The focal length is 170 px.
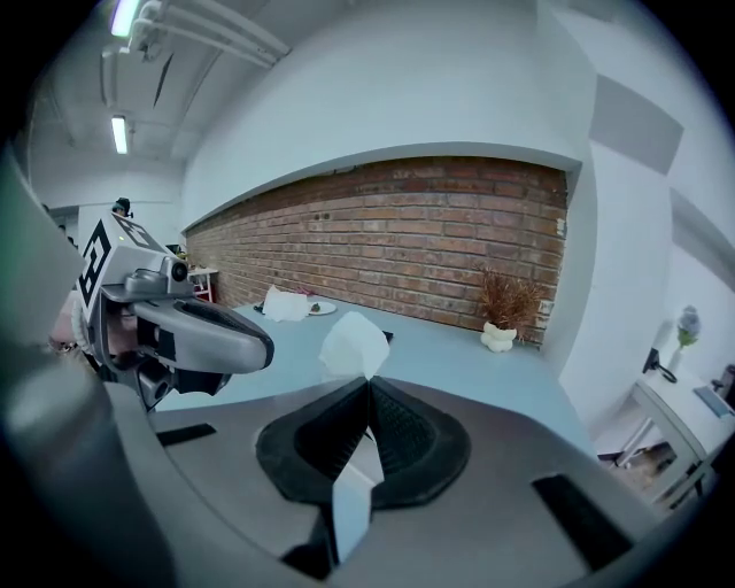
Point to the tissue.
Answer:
[354,341]

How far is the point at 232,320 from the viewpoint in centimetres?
11.8

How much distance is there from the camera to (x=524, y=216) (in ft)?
1.577

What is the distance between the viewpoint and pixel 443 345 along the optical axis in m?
0.529

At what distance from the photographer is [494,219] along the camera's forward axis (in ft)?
1.758

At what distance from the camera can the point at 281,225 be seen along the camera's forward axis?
40.92 inches

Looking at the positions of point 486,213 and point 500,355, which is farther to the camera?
point 486,213

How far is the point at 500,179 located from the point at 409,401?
78.8 cm

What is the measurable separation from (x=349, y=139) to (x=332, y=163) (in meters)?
0.136

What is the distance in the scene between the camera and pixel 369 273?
0.815m

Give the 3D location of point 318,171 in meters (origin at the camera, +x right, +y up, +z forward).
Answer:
(-0.263, 0.624, 0.760)

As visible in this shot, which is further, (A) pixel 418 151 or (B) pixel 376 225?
(B) pixel 376 225

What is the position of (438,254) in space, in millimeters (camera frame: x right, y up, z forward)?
(271, 158, 659)

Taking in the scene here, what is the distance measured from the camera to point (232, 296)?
1.619m

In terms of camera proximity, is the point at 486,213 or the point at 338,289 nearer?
the point at 486,213

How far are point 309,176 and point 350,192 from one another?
0.912 feet

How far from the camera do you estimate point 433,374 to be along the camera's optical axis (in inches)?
15.29

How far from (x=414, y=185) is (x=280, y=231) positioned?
2.909 ft
